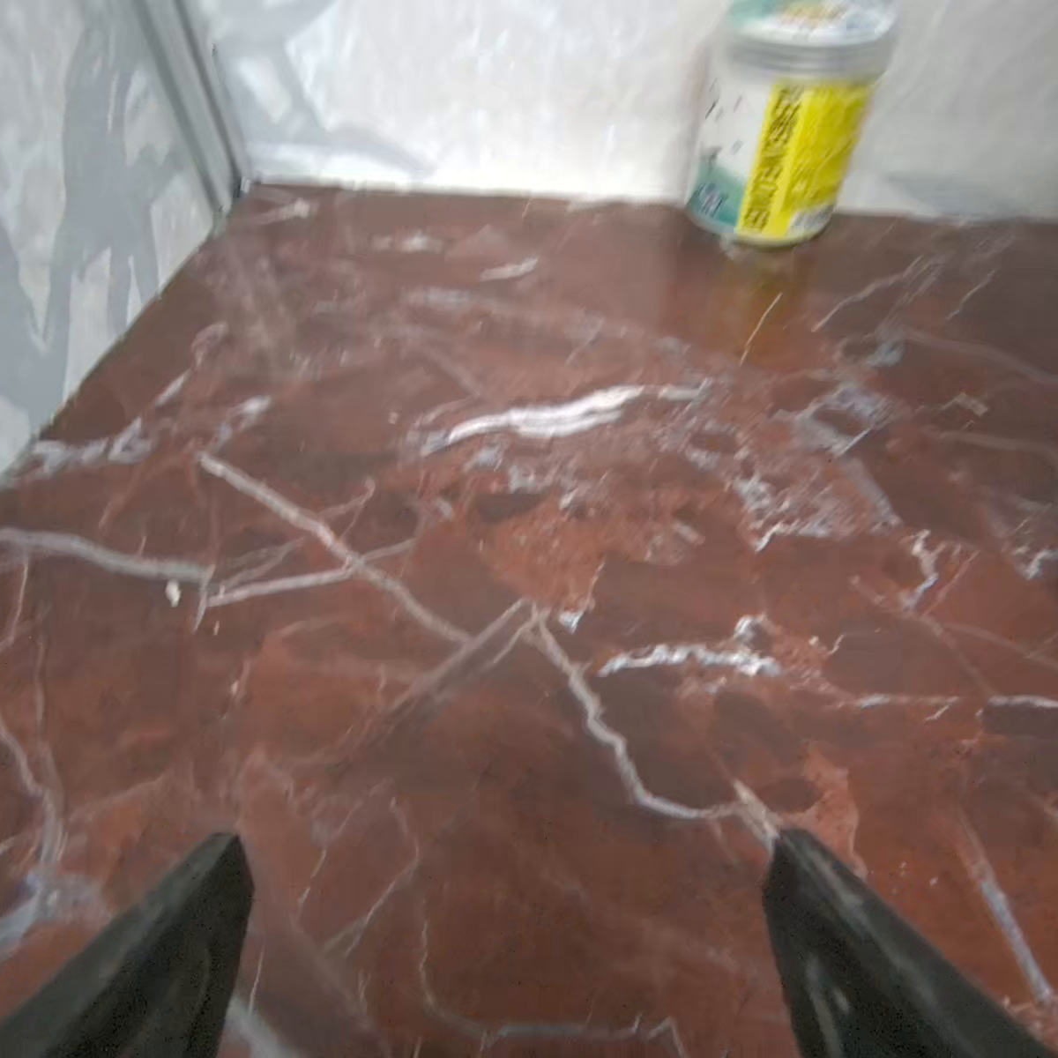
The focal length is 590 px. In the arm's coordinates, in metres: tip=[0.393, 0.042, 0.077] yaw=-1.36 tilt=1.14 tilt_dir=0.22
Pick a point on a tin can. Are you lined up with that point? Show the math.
Tin can: at (799, 60)
Going straight down, the gripper lands at: (512, 923)
Offset right in the picture ≈ 0.137 m
Offset up in the picture ≈ 0.303 m
Picture right, in the arm's axes = (cos(yaw), sin(yaw)) = (cos(-1.36), sin(-1.36)) = (0.209, -0.978)
Picture up, in the arm's axes = (-sin(yaw), cos(yaw)) = (0.978, 0.209)
Move = offset right × picture right + offset up × picture up = 0.137 × (0.209, -0.978) + 0.303 × (0.978, 0.209) = (0.325, -0.071) m
New position = tip + move = (0.393, 0.042) + (0.325, -0.071) = (0.718, -0.029) m
Distance to move = √(0.325² + (-0.071)²) = 0.333 m
Lined up (within 0.02 m)? 0.333 ≥ 0.02, so no
